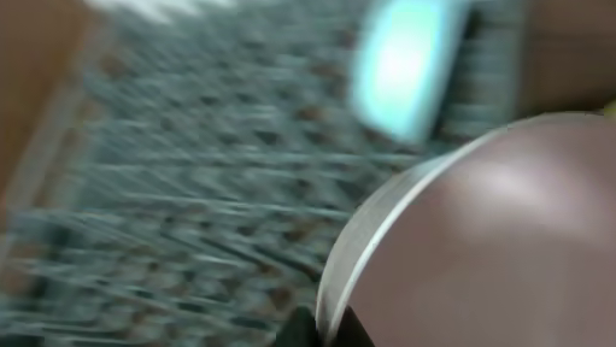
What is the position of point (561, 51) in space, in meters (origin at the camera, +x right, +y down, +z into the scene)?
(0.215, -0.104, 0.329)

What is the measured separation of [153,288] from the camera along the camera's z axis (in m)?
0.39

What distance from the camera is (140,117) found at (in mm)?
501

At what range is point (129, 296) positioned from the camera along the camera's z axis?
400 millimetres

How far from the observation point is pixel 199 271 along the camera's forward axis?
0.38m

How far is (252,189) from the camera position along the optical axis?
0.39 m

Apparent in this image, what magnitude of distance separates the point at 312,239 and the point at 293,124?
0.12 m

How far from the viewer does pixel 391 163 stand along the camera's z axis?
1.096ft

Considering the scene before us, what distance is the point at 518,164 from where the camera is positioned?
0.12m

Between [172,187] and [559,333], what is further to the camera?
[172,187]

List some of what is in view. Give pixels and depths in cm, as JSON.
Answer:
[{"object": "bowl", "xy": [532, 274], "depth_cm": 13.3}]

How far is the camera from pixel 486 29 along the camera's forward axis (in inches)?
13.80

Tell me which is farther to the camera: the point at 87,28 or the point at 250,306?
the point at 87,28

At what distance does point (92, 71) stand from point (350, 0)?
339mm

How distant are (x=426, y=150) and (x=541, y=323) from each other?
0.21 meters

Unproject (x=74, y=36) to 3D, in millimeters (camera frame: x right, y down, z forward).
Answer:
(-367, -214, 627)

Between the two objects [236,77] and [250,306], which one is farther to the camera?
[236,77]

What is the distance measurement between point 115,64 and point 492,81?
46.7 cm
